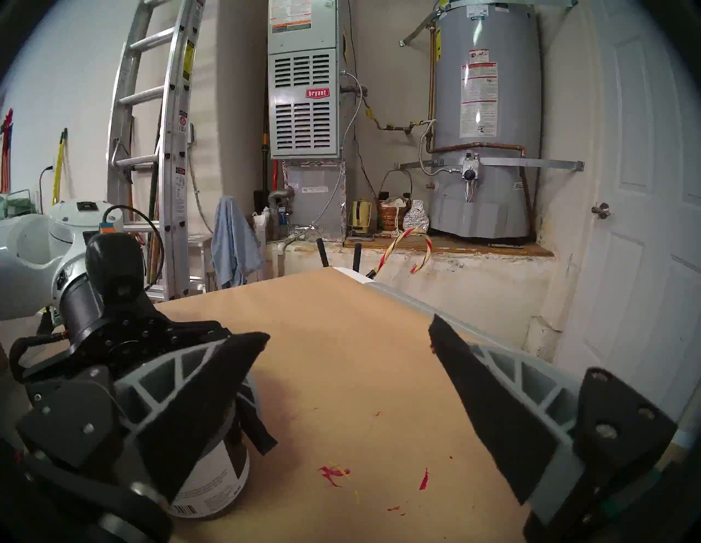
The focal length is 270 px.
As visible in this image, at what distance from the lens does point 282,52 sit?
1.157m

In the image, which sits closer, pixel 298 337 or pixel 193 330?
pixel 193 330

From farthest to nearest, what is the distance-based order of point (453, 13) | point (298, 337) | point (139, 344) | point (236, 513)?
point (453, 13)
point (298, 337)
point (139, 344)
point (236, 513)

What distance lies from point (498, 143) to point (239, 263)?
1396 millimetres

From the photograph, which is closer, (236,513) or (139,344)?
(236,513)

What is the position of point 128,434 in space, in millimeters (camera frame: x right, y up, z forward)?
(-49, -38, 48)

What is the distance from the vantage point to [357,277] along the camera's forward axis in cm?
48.5

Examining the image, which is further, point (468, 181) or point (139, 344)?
point (468, 181)

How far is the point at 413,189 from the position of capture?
1759 millimetres

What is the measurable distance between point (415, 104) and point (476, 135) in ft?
2.235

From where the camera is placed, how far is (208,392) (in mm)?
74

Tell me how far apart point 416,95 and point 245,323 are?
6.526 ft

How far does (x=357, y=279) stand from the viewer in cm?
47.5

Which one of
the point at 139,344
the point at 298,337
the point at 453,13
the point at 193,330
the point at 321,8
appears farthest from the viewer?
the point at 453,13

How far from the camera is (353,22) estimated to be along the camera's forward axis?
166.7 centimetres

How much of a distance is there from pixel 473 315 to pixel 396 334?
1.297m

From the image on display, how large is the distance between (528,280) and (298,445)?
1521 mm

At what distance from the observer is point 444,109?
139.4cm

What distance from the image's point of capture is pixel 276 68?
118.5 centimetres

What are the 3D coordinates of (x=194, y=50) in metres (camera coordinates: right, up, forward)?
(-0.709, 1.003, 1.034)

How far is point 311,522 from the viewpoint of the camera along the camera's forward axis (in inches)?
5.11

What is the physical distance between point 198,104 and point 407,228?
1.356 metres

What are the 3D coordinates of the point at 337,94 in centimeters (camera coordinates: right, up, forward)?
(-4.2, 80.7, 119.6)
